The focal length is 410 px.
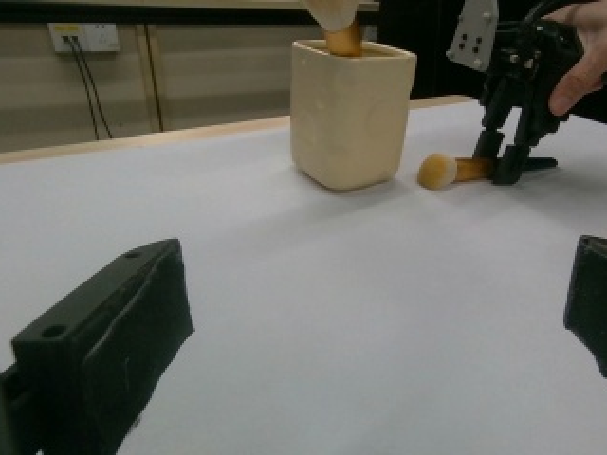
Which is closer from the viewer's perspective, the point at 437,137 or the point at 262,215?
the point at 262,215

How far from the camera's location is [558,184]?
0.379m

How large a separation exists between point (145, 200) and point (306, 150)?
0.135 meters

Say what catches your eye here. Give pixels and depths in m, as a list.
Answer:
- cup (351, 114): 0.309 m

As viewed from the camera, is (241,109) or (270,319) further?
(241,109)

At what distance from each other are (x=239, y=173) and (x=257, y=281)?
0.511 ft

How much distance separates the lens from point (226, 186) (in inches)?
14.00

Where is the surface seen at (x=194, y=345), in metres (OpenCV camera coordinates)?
(-0.053, 0.058, 0.206)

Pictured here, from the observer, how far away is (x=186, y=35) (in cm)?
139.2

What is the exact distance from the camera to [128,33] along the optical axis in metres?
1.304

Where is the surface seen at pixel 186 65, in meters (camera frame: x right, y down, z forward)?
(-0.397, -0.556, 1.443)

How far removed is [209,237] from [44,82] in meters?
1.262

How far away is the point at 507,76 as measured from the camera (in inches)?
13.65

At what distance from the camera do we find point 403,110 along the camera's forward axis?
0.333 meters

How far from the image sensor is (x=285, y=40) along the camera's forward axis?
1563 millimetres

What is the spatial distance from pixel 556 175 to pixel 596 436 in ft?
1.005

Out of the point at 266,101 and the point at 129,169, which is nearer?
the point at 129,169

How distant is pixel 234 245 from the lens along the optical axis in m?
0.281
